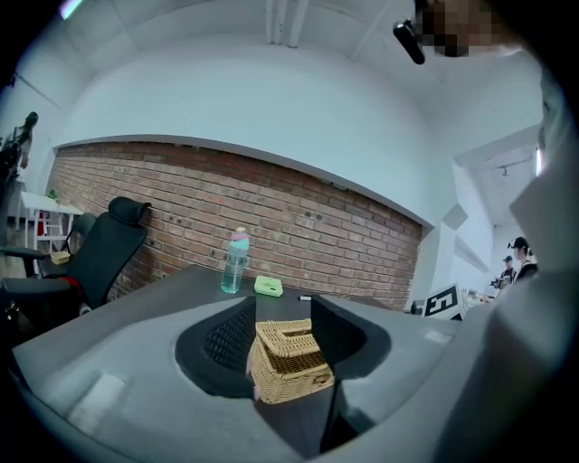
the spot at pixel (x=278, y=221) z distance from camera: 77.8 centimetres.
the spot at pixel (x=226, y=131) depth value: 60.3 centimetres.
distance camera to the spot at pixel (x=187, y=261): 68.1 centimetres.
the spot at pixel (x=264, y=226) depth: 76.5 centimetres.
